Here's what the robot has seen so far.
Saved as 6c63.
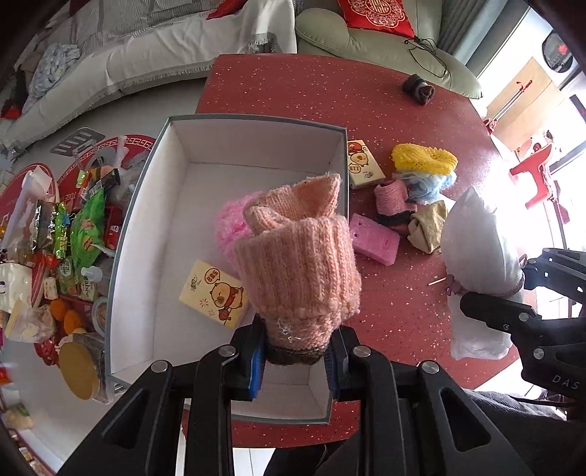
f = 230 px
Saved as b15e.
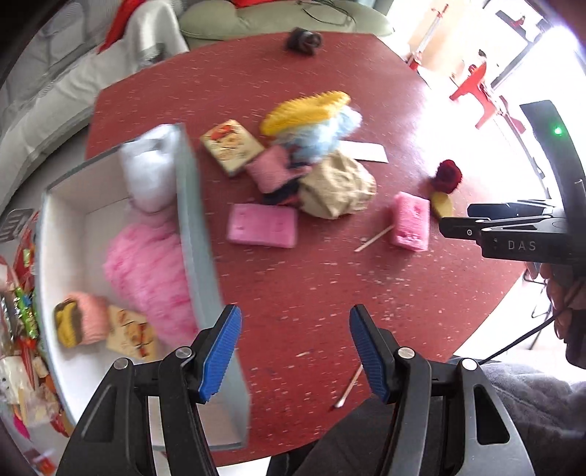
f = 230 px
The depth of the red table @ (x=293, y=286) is 10 inches.
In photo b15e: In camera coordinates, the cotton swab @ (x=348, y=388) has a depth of 9 inches.
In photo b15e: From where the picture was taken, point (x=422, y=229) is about 10 inches away.
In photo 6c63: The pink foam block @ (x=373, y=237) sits 11 inches from the camera.
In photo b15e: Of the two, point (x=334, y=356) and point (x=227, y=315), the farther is point (x=334, y=356).
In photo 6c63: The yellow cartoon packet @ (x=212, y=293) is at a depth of 9 inches.
